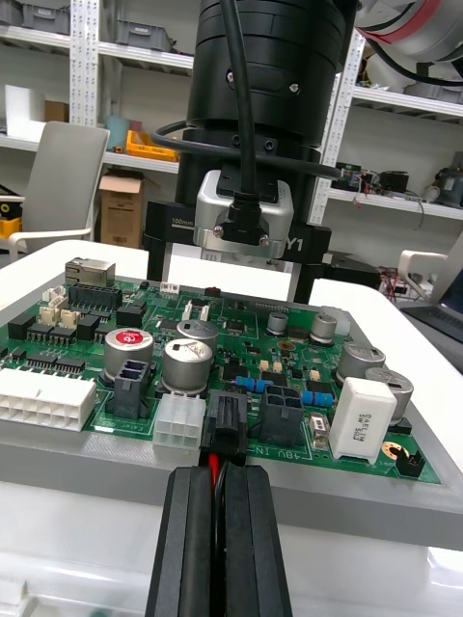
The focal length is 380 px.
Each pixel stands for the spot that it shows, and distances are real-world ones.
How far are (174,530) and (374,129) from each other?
9.688 ft

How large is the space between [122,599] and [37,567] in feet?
0.099

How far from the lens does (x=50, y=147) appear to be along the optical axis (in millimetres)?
1251

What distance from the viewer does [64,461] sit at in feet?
0.354

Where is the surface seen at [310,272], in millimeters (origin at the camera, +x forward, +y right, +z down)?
(238, 51, -22)

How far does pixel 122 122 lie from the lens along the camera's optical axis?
2.277 meters

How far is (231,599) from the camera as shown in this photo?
6.8 cm

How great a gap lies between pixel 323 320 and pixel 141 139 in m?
2.407

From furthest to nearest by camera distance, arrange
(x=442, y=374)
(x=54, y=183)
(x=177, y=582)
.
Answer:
(x=54, y=183)
(x=442, y=374)
(x=177, y=582)

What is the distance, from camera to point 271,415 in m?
0.120

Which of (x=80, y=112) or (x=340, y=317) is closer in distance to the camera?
(x=340, y=317)

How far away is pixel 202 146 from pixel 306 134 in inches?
2.36

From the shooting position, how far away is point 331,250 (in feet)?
8.982

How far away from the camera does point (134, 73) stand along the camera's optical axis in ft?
7.651

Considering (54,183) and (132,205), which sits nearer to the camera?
(54,183)

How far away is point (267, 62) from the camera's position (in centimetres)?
19.2

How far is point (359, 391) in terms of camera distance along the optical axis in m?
0.114

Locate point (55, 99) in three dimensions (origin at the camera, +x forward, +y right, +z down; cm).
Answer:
(225.8, -104.1, -125.2)

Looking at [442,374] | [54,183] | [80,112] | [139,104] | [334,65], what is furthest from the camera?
[139,104]

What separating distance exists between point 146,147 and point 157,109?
360mm

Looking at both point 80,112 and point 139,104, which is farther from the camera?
point 139,104

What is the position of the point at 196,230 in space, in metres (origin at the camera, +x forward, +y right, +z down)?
(0.161, -0.014, -0.032)

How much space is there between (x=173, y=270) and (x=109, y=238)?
1.808 m
